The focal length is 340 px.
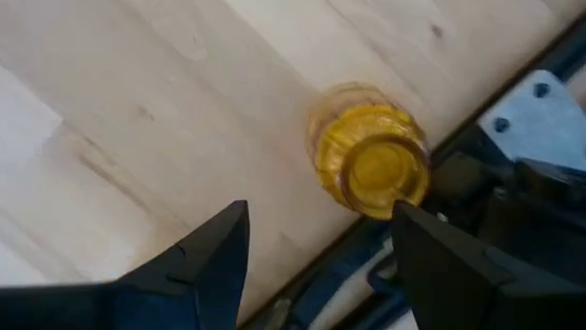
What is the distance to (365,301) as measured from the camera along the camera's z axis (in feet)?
0.870

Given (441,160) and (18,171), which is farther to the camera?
(18,171)

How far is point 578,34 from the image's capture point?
0.203 m

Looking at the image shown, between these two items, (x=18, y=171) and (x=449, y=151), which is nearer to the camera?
(x=449, y=151)

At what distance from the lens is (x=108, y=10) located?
8.86 inches

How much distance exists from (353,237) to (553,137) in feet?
0.467

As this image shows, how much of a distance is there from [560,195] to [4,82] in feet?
1.069

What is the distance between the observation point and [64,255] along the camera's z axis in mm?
276

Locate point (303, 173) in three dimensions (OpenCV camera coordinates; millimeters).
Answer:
(7, 6, 248)

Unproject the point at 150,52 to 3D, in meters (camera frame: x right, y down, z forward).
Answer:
(-0.097, -0.076, 0.231)

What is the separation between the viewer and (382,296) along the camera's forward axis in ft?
0.838

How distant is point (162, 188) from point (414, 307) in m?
0.214

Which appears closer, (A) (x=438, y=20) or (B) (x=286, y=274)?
(A) (x=438, y=20)

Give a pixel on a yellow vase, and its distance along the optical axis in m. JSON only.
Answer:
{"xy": [371, 160], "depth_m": 0.144}

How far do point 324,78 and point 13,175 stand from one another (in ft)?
0.800

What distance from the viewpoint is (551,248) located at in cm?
10.7

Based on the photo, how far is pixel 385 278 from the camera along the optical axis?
0.814 ft

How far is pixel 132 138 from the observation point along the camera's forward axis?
247mm
